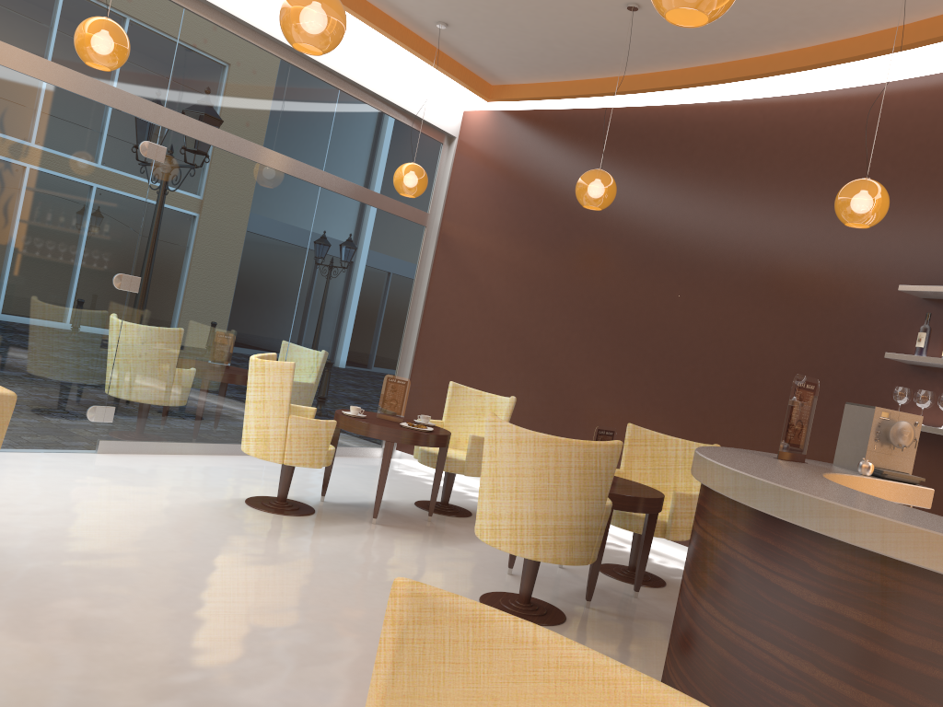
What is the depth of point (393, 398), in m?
6.07
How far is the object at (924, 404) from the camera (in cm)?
515.1
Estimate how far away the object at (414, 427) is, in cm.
590.6
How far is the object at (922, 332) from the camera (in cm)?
521.6
